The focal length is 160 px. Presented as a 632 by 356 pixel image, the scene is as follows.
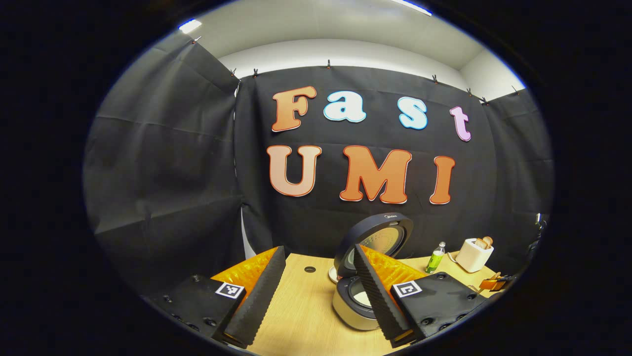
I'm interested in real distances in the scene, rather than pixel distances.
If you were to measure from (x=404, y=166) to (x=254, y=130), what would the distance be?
3.222 feet

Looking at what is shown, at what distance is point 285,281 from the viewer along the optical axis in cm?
56.9

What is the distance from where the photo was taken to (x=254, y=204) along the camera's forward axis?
1.022 m

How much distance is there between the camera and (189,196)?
579 mm

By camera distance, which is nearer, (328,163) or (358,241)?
(358,241)

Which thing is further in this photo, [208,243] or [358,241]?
[208,243]

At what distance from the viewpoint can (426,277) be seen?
0.060m

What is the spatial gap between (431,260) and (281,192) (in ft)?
3.123

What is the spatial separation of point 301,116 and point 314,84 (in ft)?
0.916

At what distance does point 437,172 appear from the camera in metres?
0.711

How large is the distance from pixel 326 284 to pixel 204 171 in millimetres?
887

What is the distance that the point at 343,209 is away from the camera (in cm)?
84.1

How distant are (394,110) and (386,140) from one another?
23.2cm

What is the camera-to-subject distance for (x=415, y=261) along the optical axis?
661mm

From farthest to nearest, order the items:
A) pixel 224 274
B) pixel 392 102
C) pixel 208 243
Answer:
pixel 392 102 → pixel 208 243 → pixel 224 274

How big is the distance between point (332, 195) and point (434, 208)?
2.061 ft

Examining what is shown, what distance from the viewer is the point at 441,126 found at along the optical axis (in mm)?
683

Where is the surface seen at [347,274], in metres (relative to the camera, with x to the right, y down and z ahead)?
(0.099, 0.327, 0.401)

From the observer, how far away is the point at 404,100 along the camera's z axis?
724 millimetres

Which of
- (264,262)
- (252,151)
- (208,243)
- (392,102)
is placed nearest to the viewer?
(264,262)

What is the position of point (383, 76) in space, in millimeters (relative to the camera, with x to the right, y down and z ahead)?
(442, -764, 739)

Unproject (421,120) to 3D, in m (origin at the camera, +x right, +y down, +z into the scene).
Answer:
(0.626, -0.401, 0.713)

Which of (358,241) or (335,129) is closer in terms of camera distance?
(358,241)
